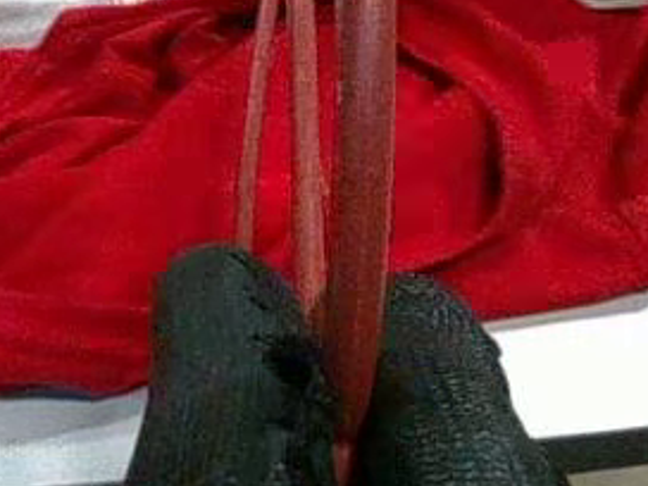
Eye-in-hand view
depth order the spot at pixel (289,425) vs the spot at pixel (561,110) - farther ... the spot at pixel (561,110)
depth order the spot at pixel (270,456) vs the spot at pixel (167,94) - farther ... the spot at pixel (167,94)
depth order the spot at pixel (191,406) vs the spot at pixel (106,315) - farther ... the spot at pixel (106,315)
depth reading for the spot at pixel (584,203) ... 281 millimetres
